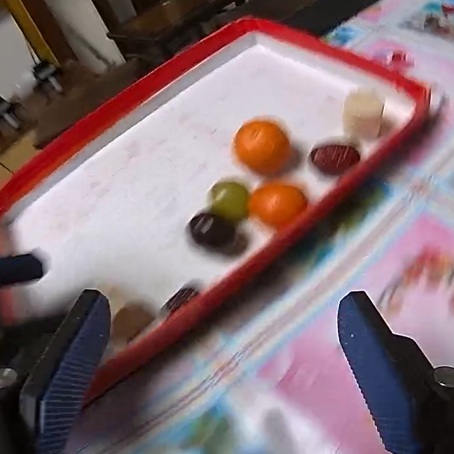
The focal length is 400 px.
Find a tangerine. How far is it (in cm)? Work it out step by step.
Location: (260, 144)
Endpoints: (239, 129), (286, 162)
Apparent size = √((286 - 239)² + (162 - 129)²) = 57 px
Actual size ≈ 3.6 cm
Depth = focal length · actual size / apparent size = 400 · 3.6 / 57 = 25.3 cm
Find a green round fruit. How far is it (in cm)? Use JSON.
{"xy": [227, 197], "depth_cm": 23.4}
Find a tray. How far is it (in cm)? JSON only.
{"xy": [106, 199], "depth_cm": 29.7}
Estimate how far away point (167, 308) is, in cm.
20.8
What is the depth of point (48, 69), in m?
1.646
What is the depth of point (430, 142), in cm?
24.1
